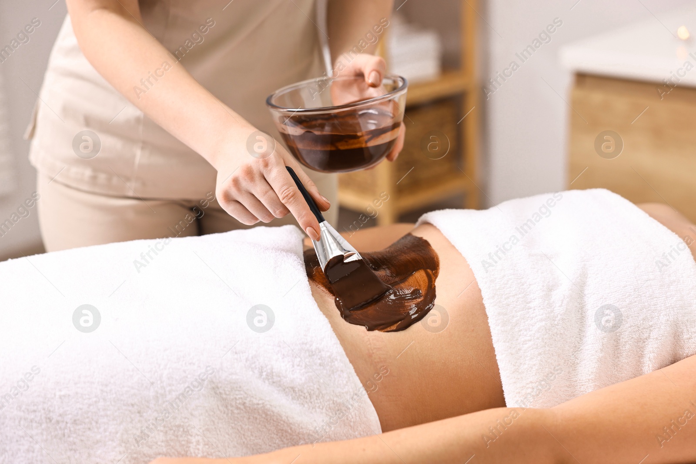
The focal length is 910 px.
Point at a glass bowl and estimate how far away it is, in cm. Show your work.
Pixel: (339, 120)
Opposite edges: (276, 125), (402, 116)
Apparent span = √((402 - 276)² + (125 - 116)²) = 126 px
Real span ≈ 14.0 cm
Depth = focal length · real span / apparent span = 910 · 14.0 / 126 = 101.1 cm
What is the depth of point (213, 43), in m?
1.112
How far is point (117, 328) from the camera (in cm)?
83.1
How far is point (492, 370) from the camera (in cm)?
90.1
